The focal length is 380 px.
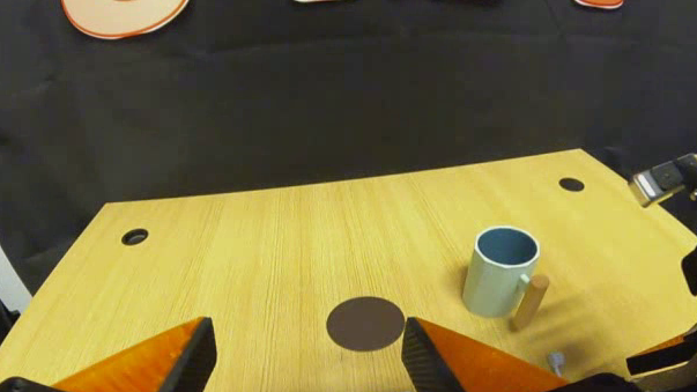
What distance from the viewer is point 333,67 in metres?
0.65

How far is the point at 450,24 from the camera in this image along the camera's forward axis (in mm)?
624

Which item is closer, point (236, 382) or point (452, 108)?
point (236, 382)

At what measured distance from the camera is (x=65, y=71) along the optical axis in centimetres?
55.5

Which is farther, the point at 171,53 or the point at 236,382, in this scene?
the point at 171,53

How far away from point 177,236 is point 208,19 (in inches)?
18.69

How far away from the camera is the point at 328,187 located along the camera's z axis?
77.8 cm

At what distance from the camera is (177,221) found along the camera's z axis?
2.332ft

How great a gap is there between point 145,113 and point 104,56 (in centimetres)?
16.3

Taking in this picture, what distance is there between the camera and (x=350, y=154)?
0.77m

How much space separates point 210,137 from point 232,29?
251 millimetres

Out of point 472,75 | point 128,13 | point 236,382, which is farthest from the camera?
point 472,75

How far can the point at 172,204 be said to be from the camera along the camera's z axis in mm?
769

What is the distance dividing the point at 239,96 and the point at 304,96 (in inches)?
4.95

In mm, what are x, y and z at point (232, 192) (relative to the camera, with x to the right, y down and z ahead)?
(-255, -6, 791)

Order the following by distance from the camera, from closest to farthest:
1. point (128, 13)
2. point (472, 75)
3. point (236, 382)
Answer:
point (236, 382) < point (128, 13) < point (472, 75)

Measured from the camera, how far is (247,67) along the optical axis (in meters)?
0.63

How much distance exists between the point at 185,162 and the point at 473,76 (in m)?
0.64

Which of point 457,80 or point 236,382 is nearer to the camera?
point 236,382

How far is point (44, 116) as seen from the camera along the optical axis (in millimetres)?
597

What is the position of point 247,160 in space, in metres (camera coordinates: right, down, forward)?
(-0.209, -0.083, 0.748)

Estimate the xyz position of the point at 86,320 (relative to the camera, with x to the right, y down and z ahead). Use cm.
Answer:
(-41.6, 24.9, 46.4)

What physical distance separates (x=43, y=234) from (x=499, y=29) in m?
1.23
